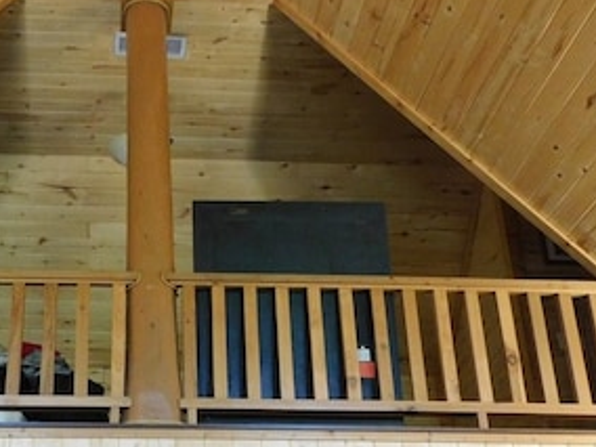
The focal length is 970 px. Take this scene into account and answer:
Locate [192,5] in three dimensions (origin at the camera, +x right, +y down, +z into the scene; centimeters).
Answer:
(-62, -125, 570)

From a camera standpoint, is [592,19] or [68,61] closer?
[592,19]

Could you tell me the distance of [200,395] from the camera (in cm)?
441

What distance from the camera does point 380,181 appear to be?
6970 mm

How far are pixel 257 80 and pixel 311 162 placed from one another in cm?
83

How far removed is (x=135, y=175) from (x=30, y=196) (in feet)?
7.80

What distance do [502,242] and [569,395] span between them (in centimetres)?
108

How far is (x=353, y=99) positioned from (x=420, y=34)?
6.23 feet

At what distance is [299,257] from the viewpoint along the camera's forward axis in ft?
16.9

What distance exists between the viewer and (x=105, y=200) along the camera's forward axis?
666 centimetres

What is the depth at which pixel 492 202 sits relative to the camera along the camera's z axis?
690cm

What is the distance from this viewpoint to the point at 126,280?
4.12 metres

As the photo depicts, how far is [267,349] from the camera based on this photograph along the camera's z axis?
444cm

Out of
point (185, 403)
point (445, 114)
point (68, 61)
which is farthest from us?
point (68, 61)

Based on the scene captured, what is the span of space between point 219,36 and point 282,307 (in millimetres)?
2303

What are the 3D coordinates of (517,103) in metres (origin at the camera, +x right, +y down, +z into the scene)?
(0.94, -0.51, 4.48)

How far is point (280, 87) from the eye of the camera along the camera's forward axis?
6.46 metres

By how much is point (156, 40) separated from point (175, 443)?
232 centimetres

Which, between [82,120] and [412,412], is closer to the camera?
[412,412]

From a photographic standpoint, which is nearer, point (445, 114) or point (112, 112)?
point (445, 114)

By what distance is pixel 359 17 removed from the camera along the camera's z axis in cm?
504

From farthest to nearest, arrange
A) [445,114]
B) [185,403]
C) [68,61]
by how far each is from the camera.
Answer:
[68,61]
[445,114]
[185,403]

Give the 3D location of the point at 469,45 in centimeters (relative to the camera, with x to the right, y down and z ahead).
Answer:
(74, -77, 452)
